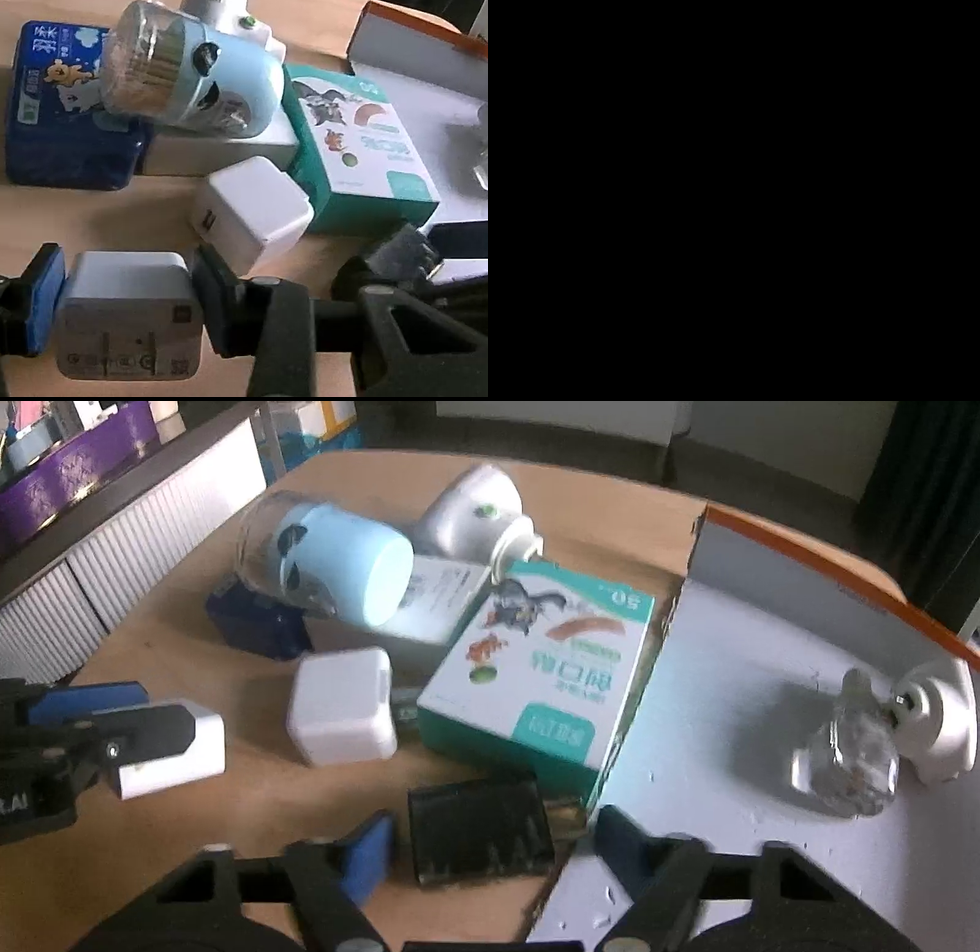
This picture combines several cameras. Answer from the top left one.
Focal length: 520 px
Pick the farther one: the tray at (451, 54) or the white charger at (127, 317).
It would be the tray.
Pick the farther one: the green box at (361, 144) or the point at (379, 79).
It would be the point at (379, 79).
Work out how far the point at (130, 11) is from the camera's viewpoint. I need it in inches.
Maybe 7.2 in.
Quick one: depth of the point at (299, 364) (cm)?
Roughly 7.7 cm.
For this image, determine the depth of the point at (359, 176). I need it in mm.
236 mm or so.
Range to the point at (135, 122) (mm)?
That's 206 mm.
